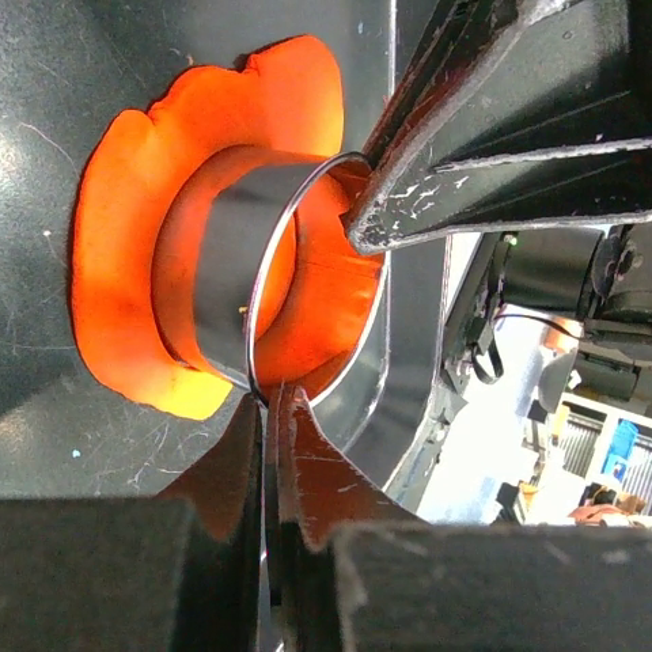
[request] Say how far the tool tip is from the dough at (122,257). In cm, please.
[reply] Approx. 5.1 centimetres.
